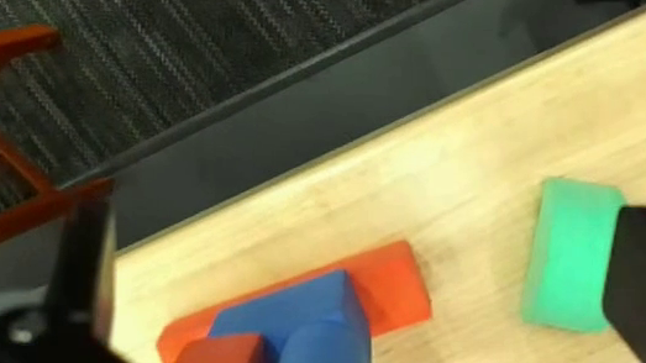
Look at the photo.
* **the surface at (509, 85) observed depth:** 51 centimeters.
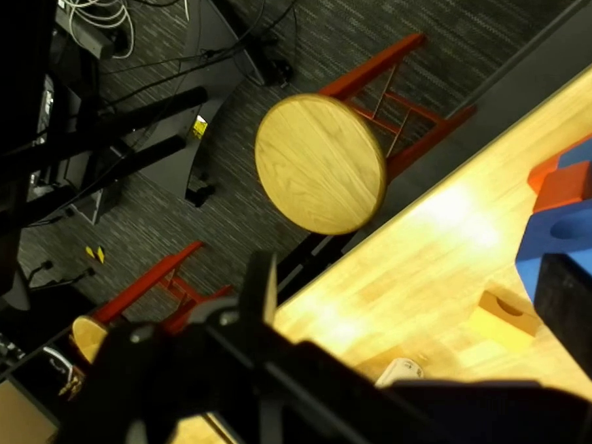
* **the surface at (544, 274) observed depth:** 15 centimeters.
